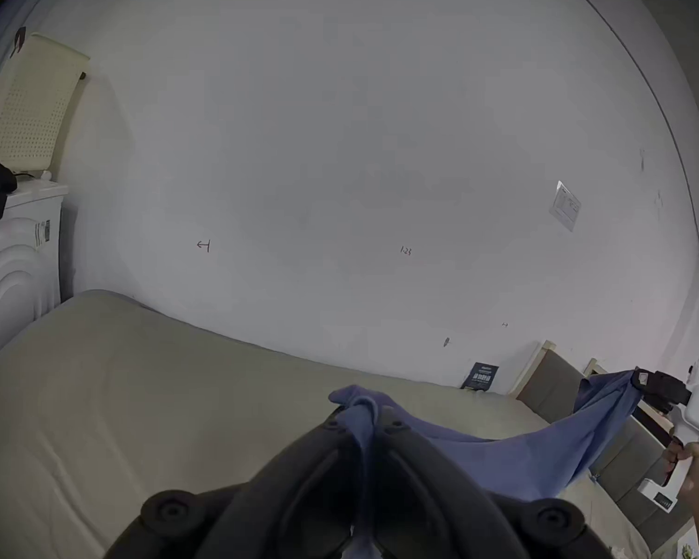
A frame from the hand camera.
Prompt: Does the spot at (427,180) or the spot at (208,144) sit farther from the camera?
Response: The spot at (427,180)

Prompt: Does the spot at (478,232) or the spot at (190,466) sit farther from the camera?
Response: The spot at (478,232)

Prompt: How far away from the viewer does the spot at (544,220) sit? Report lengths in millimeters.
Response: Approx. 906 millimetres

Prompt: Distance from the spot at (405,247) to the spot at (481,228)? Report lengths in millimeters.
Response: Approx. 307 millimetres

Prompt: How far does the camera sit from the spot at (481,228)? Report lengths in millimeters.
Response: Approx. 875 millimetres

Prompt: Could you work out the distance between the spot at (427,180) and the spot at (190,466)? Report lengths in millimeters.
Response: Approx. 971 millimetres

